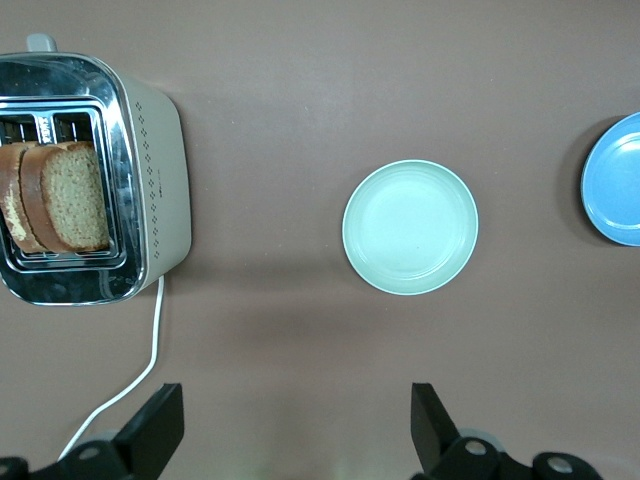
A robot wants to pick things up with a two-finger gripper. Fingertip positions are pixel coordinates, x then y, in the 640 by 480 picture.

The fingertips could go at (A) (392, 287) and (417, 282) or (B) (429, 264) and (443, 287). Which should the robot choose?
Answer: B

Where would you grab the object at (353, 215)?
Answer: [[431, 260], [451, 284]]

